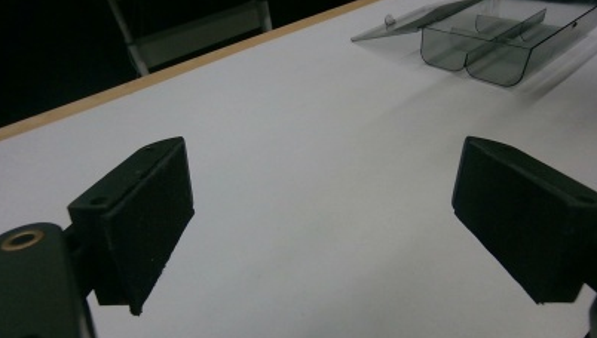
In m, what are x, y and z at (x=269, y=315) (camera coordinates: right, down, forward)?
(-0.017, 0.088, 0.193)

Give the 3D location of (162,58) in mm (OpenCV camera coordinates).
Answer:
(-722, -589, 1710)

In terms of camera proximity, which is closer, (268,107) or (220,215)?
(220,215)

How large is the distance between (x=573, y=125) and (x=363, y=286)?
25.0cm

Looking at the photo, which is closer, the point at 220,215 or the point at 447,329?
the point at 447,329

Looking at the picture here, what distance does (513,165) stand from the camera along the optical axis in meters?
0.071

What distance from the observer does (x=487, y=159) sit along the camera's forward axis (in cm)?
7.7

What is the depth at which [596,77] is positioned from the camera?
0.335 metres

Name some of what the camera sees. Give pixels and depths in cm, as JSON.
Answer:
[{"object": "box", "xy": [496, 40], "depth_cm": 32.9}]

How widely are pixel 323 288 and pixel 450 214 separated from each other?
0.107m

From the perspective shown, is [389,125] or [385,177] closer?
[385,177]

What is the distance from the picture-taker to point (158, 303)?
0.684 feet

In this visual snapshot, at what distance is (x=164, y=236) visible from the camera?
3.29 inches

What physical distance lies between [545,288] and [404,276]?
0.139 m

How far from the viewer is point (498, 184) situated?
0.074m

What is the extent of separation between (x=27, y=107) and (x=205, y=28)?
100.5 cm

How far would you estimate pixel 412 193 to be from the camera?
0.819 feet

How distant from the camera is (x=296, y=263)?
217 mm
